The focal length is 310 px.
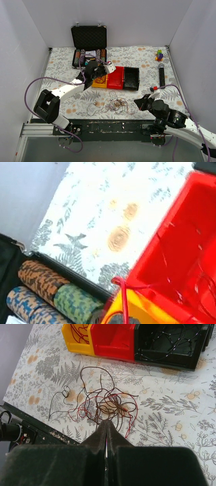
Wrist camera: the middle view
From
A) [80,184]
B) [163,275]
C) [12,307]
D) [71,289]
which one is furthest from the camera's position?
[80,184]

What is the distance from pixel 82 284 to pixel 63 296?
0.027 m

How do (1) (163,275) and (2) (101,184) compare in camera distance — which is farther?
(2) (101,184)

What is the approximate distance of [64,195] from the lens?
0.530 meters

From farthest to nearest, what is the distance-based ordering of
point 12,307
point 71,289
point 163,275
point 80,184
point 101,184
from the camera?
point 80,184 > point 101,184 > point 12,307 > point 71,289 > point 163,275

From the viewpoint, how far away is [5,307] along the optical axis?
0.467 m

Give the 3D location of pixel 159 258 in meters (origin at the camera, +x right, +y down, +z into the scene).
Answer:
(0.049, 0.014, 0.288)

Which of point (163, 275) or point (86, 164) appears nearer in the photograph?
point (163, 275)

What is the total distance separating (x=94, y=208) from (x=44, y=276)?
12.9 centimetres

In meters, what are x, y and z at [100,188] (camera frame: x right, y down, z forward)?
(-0.011, -0.081, 0.478)

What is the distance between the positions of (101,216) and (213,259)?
0.628 ft

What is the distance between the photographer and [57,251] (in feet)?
1.614

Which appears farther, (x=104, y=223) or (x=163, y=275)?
(x=104, y=223)

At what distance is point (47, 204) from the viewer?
55.4 cm

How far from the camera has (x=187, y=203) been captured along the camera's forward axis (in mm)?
283

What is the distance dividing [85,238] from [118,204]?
0.232ft

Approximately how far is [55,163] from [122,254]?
0.237 metres

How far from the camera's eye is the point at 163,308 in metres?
0.249

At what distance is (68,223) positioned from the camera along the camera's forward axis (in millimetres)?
497

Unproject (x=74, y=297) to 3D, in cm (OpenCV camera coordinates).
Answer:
(-4.0, 6.6, 36.6)

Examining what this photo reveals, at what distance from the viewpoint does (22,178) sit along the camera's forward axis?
1.720ft

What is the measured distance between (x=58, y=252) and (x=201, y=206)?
10.26 inches

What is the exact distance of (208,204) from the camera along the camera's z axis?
0.297 meters
